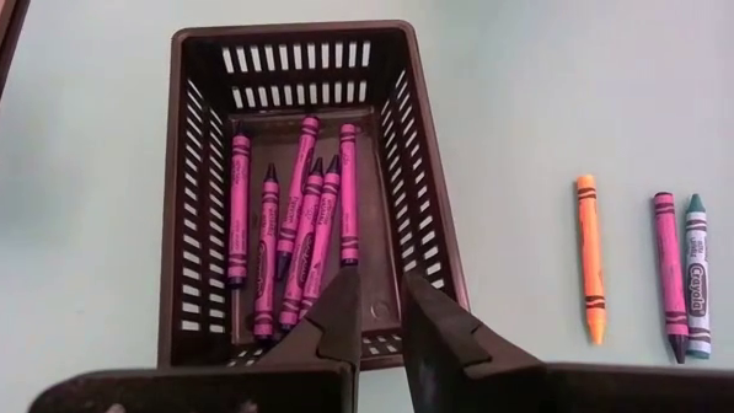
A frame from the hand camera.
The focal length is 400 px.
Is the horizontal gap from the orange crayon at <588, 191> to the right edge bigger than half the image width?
no
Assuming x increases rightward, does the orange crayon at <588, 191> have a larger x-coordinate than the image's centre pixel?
yes
